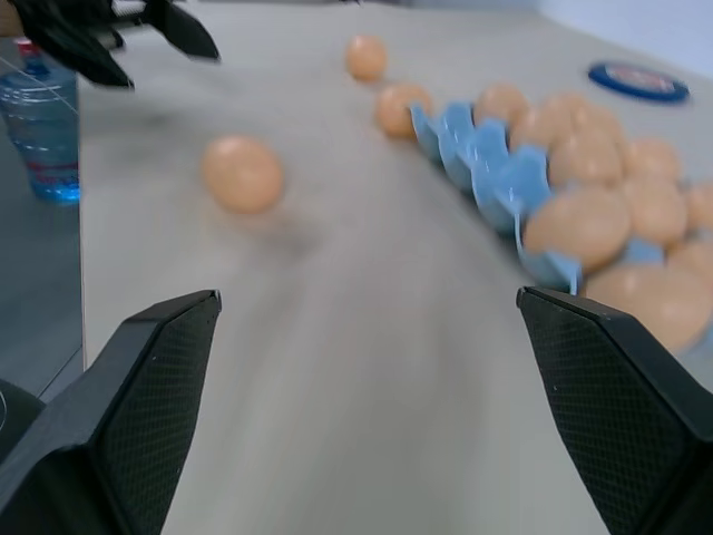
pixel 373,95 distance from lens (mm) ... 429
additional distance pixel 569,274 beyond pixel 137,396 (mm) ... 140
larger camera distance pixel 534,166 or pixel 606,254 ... pixel 534,166
